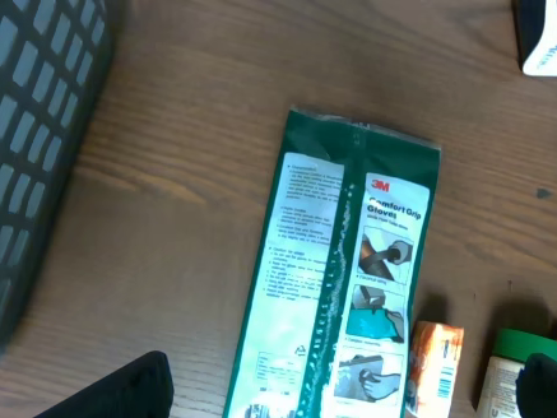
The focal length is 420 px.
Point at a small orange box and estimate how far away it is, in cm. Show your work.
Location: (436, 338)
Edges: (411, 369), (454, 377)
Apparent size = √((454 − 411)² + (377 − 369)²) = 44 px
Real size ≈ 3.4 cm
Distance from the camera = focal length × real size / apparent size = 420 × 3.4 / 44 = 32.5 cm
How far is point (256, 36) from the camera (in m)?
0.399
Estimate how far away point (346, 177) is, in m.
0.339
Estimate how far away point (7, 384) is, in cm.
32.4
